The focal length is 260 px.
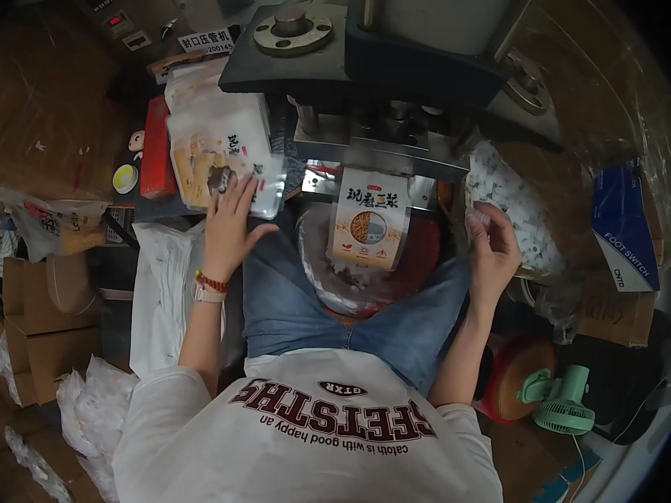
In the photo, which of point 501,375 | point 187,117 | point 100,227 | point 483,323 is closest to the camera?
point 483,323

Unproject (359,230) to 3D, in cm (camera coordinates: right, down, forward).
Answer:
(3.3, -2.9, 36.1)

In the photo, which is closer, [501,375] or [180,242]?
[180,242]

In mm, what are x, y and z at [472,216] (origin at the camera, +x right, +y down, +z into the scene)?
(164, -43, 277)

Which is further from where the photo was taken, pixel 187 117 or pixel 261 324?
pixel 261 324

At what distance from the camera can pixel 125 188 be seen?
381mm

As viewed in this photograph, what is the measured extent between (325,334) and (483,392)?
0.64 m

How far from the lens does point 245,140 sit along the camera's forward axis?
14.73 inches

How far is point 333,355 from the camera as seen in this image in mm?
361

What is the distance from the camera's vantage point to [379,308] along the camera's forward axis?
569 millimetres

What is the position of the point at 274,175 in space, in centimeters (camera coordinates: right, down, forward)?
(-9.7, -12.4, 39.7)

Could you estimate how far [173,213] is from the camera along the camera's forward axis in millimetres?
388

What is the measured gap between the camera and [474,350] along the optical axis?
0.992ft

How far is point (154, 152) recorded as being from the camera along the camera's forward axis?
13.67 inches

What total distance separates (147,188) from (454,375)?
22.50 inches

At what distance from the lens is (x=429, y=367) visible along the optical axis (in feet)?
1.60

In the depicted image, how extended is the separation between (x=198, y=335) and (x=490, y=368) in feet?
2.72

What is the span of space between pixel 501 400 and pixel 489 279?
25.37 inches

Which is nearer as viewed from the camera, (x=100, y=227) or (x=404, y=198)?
(x=404, y=198)

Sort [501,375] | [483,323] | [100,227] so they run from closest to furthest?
[483,323] < [100,227] < [501,375]

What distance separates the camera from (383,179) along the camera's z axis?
1.140 ft

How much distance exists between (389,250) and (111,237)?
47.18 inches

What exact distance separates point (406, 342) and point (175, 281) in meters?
0.48
